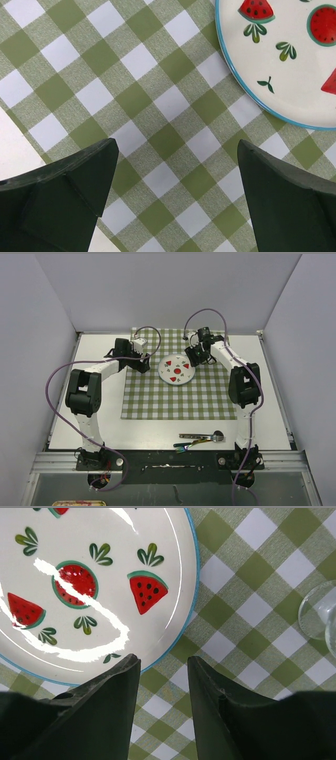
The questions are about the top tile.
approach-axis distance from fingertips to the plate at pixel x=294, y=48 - 9.9 cm
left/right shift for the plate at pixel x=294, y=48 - right by 10.7 cm
